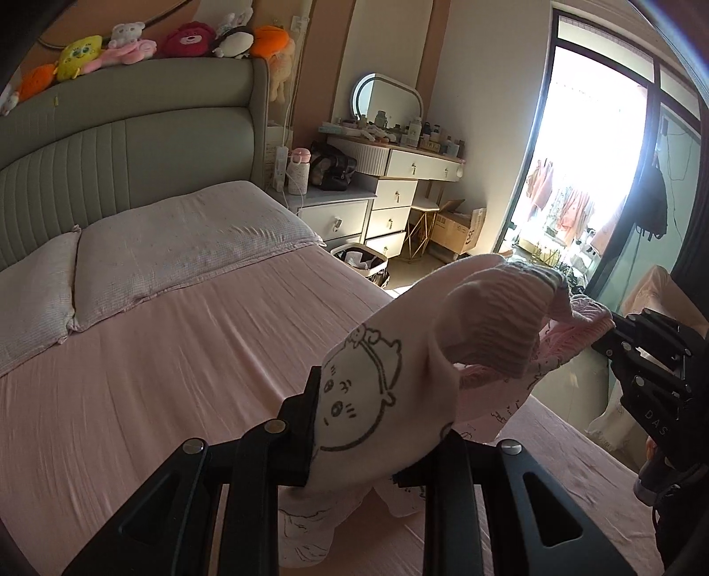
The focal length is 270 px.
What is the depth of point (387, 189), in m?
1.234
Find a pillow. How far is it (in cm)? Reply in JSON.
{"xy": [136, 254], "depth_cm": 49.7}
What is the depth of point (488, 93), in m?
1.255
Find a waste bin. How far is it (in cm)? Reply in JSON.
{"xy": [358, 257], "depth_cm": 117.8}
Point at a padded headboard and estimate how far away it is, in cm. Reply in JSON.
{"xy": [193, 142], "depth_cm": 67.2}
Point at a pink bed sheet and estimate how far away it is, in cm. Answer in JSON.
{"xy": [208, 359], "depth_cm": 40.9}
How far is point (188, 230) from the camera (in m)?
0.612
